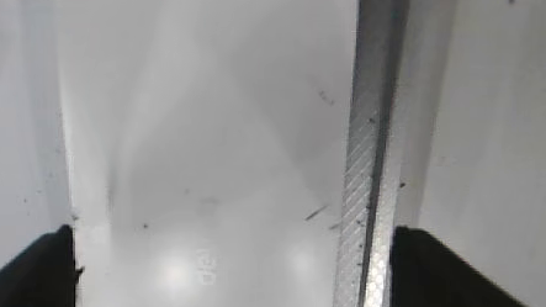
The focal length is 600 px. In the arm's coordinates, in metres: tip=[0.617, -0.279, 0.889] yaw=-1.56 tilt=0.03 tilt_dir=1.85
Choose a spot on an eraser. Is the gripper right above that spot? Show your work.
Eraser: at (208, 205)
Going straight down, the gripper lands at: (230, 227)
Error right in the image ≈ -0.005 m
Error up in the image ≈ 0.005 m
Image right, in the arm's axes = (cos(yaw), sin(yaw)) = (cos(-1.56), sin(-1.56)) = (0.011, -1.000)
Image up, in the arm's axes = (-sin(yaw), cos(yaw)) = (1.000, 0.011)
Move = error right * image right + error up * image up = -0.005 * (0.011, -1.000) + 0.005 * (1.000, 0.011) = (0.005, 0.005) m
Target = tip + move = (0.617, -0.279) + (0.005, 0.005) = (0.622, -0.274) m
Length of the move = sqrt(0.005^2 + 0.005^2) = 0.007 m
Lined up (within 0.02 m)? 0.007 < 0.02, so yes
